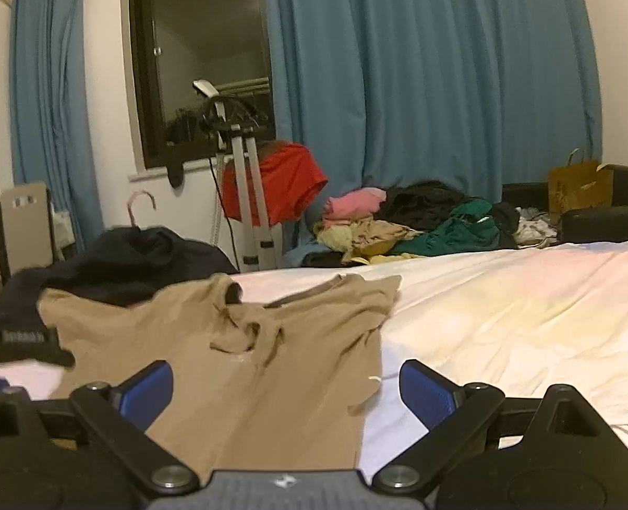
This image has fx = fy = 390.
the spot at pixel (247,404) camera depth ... 15.5 inches
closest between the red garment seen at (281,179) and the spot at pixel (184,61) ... The red garment seen at (281,179)
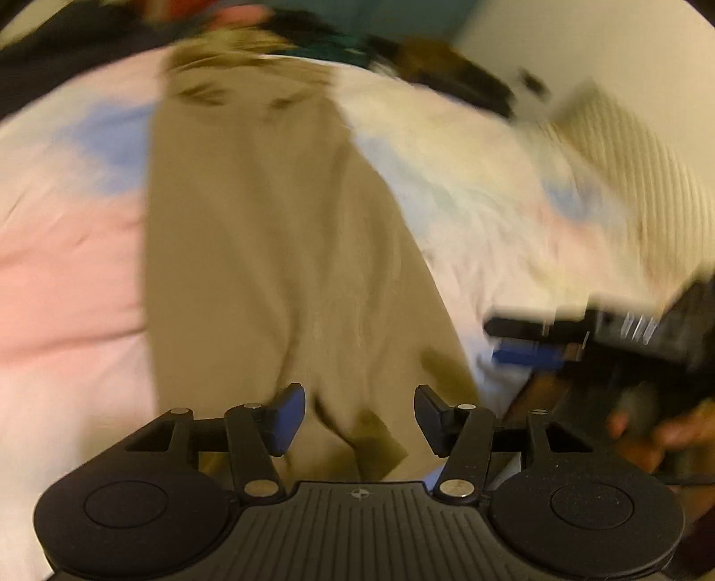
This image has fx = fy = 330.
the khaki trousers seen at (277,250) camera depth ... 9.4 inches
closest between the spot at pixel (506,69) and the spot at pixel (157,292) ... The spot at pixel (157,292)
